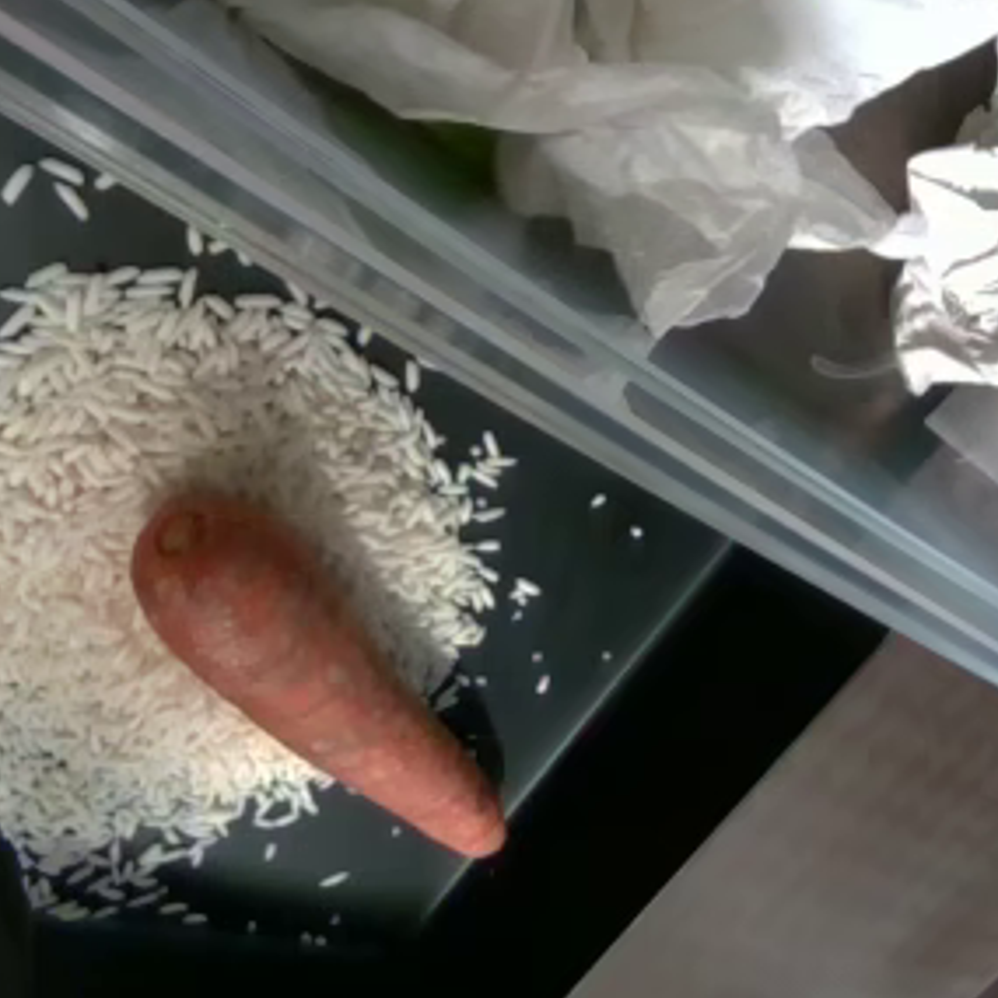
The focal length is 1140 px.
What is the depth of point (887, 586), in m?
0.14
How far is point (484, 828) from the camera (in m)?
0.26
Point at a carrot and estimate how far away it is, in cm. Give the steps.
Location: (239, 600)
Edge pixels: (273, 733), (367, 639)
Span in the image = sqrt((367 - 273)^2 + (733 - 639)^2) = 133 px
Physical span: about 2.3 cm
Depth = focal length * physical span / span in the image = 1140 * 2.3 / 133 = 19.7 cm
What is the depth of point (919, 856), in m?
0.38
